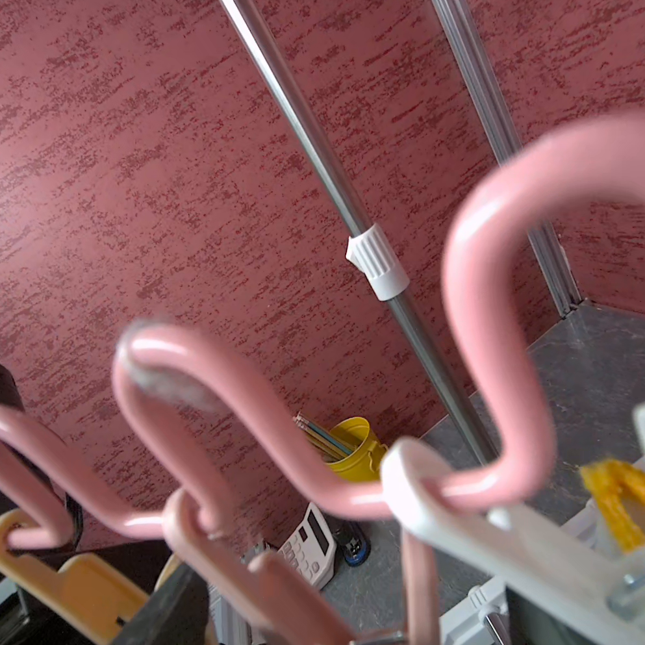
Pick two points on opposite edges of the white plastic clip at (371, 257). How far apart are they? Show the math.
Real span ≈ 5.0 cm
Opposite edges: (359, 235), (394, 296)
Span in the image = √((394 - 359)² + (296 - 235)²) = 70 px
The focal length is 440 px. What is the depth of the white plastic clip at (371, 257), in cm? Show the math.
Depth = focal length × real span / span in the image = 440 × 5.0 / 70 = 31.4 cm
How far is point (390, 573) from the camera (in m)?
0.599
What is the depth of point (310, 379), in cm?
76.5
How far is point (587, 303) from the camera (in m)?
0.824
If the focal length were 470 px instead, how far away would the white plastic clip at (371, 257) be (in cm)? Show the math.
Depth = focal length × real span / span in the image = 470 × 5.0 / 70 = 33.6 cm
